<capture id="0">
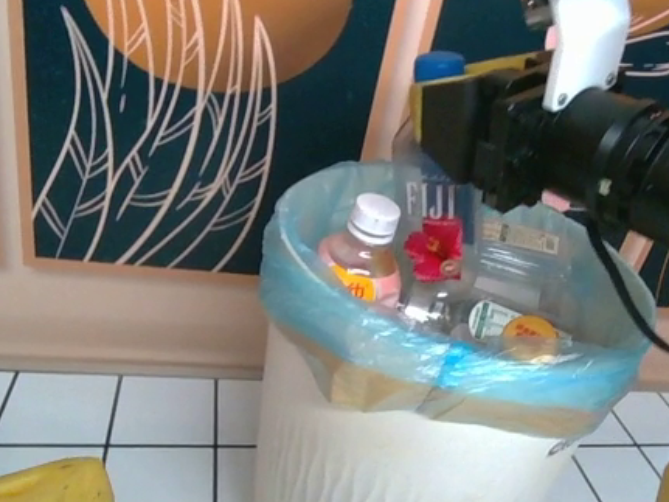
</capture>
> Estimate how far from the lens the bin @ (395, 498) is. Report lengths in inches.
14 inches
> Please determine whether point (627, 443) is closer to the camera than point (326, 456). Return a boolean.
False
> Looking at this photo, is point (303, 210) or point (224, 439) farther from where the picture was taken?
Point (224, 439)
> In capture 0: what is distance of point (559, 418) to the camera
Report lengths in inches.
13 inches
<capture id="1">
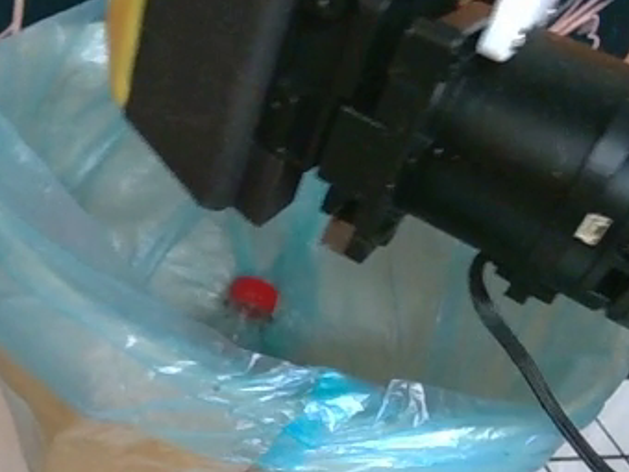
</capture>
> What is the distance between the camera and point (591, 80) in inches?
7 inches
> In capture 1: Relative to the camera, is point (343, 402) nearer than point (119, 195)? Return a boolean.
True
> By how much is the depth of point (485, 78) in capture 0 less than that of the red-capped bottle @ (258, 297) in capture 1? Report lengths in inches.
6 inches
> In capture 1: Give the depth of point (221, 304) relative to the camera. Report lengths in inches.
17 inches
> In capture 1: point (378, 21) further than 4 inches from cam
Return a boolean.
True
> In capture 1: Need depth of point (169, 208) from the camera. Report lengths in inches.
15 inches
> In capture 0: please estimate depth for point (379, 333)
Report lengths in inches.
12 inches
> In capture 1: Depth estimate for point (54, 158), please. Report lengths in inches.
12 inches
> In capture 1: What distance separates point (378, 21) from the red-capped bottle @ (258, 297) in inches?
12 inches
